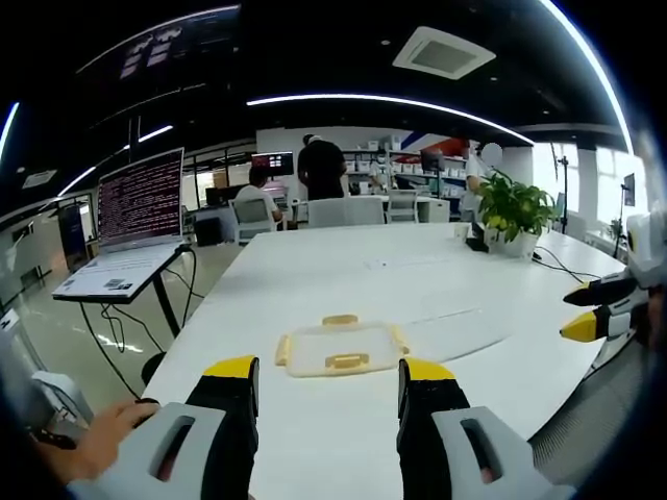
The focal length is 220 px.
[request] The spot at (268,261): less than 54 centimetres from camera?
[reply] no
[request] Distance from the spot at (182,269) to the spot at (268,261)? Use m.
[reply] 3.020 metres
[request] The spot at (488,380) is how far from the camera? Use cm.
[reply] 21.7 centimetres
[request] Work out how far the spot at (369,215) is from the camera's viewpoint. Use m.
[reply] 1.270 metres
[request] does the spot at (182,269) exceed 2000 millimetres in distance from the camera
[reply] yes
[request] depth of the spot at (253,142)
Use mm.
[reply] 5136 millimetres
